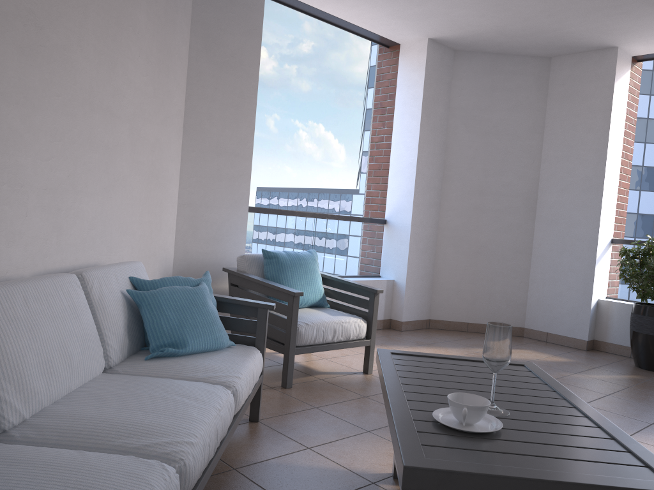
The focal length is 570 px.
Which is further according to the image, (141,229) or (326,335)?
(326,335)

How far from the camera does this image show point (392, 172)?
5805 mm

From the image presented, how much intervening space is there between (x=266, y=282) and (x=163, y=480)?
225 cm

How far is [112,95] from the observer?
8.87 ft

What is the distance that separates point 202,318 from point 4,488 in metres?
1.33

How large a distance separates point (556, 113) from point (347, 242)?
2.51 meters

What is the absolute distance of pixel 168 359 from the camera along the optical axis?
231cm

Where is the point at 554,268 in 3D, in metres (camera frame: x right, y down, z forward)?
(2.29, 0.24, 5.70)

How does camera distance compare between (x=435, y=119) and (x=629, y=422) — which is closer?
(x=629, y=422)

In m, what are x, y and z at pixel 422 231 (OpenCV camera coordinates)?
(0.97, -0.14, 5.74)

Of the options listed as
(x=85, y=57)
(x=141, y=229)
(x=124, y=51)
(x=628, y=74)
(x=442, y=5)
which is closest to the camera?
(x=85, y=57)

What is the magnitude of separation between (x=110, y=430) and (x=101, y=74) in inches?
66.7

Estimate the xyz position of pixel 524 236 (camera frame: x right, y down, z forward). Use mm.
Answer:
(2053, -90, 5881)

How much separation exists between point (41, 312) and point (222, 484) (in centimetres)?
94

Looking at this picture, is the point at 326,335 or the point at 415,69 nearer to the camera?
the point at 326,335

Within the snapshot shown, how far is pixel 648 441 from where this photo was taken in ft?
9.96

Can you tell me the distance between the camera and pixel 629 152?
18.8 ft

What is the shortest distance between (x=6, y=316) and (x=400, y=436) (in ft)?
3.80

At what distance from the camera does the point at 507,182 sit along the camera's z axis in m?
5.87

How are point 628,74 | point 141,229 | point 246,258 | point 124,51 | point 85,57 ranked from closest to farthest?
1. point 85,57
2. point 124,51
3. point 141,229
4. point 246,258
5. point 628,74

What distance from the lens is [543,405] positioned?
6.36ft

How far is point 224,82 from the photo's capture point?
4040 millimetres

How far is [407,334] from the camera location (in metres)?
5.55
